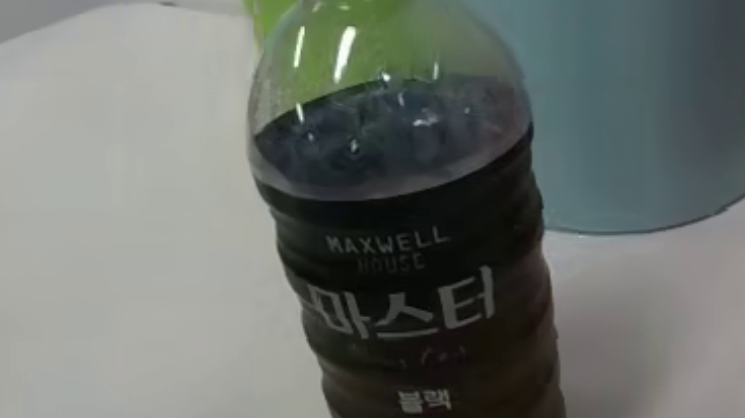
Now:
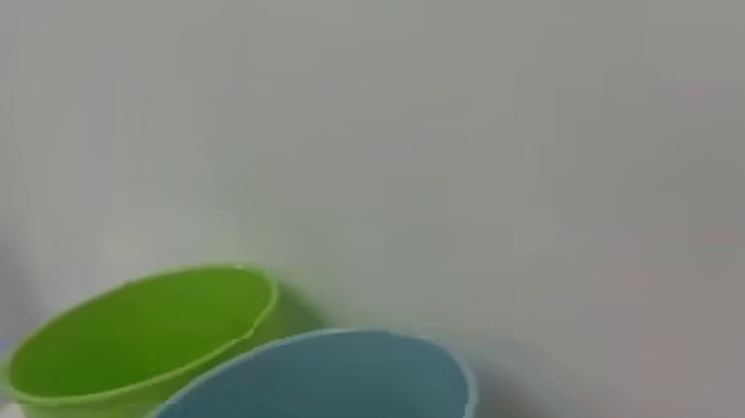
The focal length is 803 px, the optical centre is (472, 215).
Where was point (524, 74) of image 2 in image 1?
out of view
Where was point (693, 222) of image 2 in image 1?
out of view
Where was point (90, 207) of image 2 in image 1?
out of view
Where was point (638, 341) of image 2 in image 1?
out of view
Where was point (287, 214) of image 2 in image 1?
out of view
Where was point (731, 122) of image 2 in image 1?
out of view
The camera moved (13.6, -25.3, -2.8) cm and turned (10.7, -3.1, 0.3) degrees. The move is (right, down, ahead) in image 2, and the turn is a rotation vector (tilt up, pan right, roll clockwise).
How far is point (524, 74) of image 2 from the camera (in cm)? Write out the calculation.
Match in image 1: out of view, so can't triangulate
Depth by eye ≈ 34.6 cm
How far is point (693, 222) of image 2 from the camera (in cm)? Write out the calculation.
Match in image 1: out of view, so can't triangulate
Depth by eye ≈ 32.1 cm
